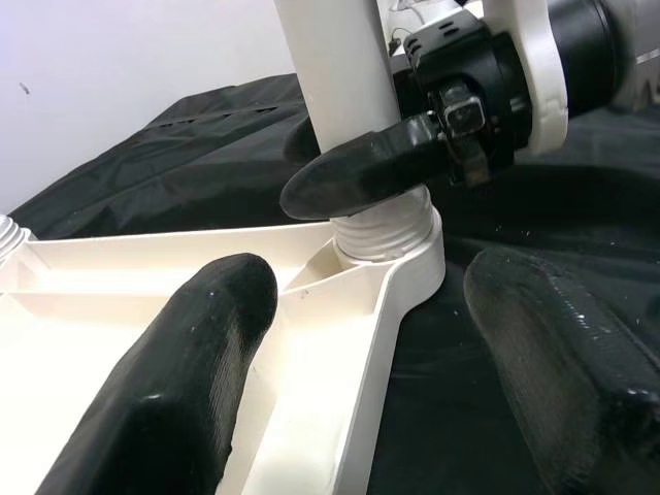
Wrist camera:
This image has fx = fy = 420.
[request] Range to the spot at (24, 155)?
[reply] 493 mm
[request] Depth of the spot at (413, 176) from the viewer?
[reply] 162 mm
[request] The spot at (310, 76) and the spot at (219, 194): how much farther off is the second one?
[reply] 185 mm
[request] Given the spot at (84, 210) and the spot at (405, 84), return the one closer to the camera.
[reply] The spot at (405, 84)
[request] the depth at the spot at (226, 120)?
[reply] 515 mm
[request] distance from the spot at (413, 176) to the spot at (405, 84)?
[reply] 42 mm
